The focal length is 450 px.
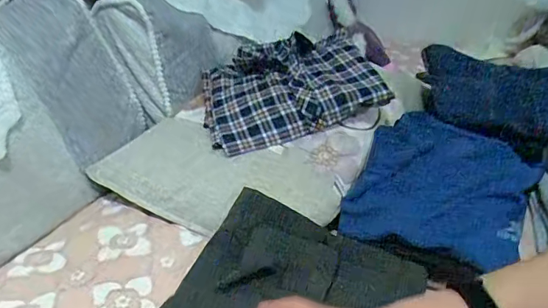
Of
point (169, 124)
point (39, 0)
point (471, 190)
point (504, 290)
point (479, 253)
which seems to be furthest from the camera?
point (169, 124)

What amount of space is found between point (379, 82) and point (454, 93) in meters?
0.14

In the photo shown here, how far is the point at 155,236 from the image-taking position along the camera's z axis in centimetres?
64.0

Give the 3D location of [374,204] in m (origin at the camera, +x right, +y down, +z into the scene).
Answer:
(0.142, 0.071, 0.633)

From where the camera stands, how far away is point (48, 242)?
662mm

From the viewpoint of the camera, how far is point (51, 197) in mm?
679

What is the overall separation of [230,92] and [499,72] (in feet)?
1.49

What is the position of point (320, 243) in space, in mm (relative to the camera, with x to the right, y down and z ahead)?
(59, 114, 571)

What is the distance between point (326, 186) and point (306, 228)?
92mm

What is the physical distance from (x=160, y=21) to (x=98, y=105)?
184mm

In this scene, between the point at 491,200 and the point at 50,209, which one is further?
the point at 50,209

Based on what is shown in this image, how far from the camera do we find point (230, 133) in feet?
2.28

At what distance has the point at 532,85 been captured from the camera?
0.77 m

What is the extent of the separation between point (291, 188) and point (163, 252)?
19.7 centimetres

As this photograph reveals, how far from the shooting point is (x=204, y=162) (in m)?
0.69

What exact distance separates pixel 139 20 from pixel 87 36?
0.09 meters

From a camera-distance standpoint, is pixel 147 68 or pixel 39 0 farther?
pixel 147 68

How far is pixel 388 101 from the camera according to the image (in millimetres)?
705

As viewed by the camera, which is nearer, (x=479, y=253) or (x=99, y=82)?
(x=479, y=253)

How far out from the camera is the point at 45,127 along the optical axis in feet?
2.18

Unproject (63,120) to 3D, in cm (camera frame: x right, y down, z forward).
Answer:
(-32.2, -5.1, 68.5)

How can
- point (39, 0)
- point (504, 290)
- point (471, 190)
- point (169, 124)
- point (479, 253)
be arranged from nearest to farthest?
point (504, 290) < point (479, 253) < point (471, 190) < point (39, 0) < point (169, 124)

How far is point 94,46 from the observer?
28.95 inches
